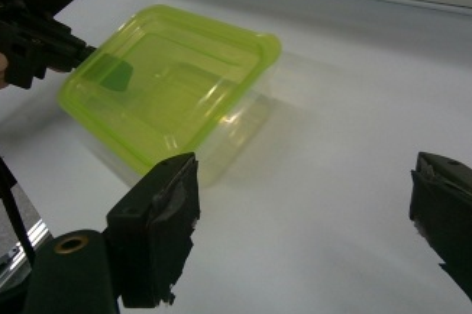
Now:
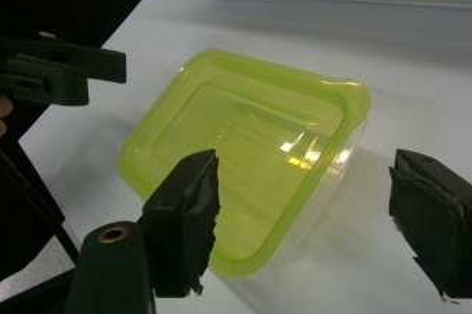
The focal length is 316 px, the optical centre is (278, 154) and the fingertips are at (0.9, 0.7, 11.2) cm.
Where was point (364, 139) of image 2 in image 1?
[275, 90]
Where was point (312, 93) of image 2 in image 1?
[238, 45]
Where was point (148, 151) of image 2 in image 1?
[90, 87]
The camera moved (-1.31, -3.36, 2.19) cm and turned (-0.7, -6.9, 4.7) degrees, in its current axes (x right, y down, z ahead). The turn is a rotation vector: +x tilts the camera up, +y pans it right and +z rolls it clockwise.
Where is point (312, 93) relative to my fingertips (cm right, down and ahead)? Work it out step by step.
In image 1: (238, 45)
Lens distortion: small
Without the rotation = (238, 45) rotated by (0.7, 6.9, -4.7) degrees = (267, 44)
Parallax in y = 44 − 93 = -49 px
Pixels from centre = 44 − 154 = -110 px
Depth = (focal length × move down − pixels from centre × move ahead) ÷ parallax = (316 × (-3.36) − (-110) × 2.19) ÷ (-49) = (-1061.76 − (-240.9)) ÷ (-49) = -820.86 ÷ (-49) = 16.8 cm
Right of the camera = (x − centre x) × depth ÷ focal length = (312 − 278) × 16.8 ÷ 316 = 1.8 cm
Down from the camera = (y − centre y) × depth ÷ focal length = (93 − 154) × 16.8 ÷ 316 = -3.2 cm
From the fingertips = (right, down, depth) − fingertips = (1.8, -3.2, 16.8) − (0.9, 0.7, 11.2) = (0.9, -3.9, 5.6) cm
Between the fingers? no
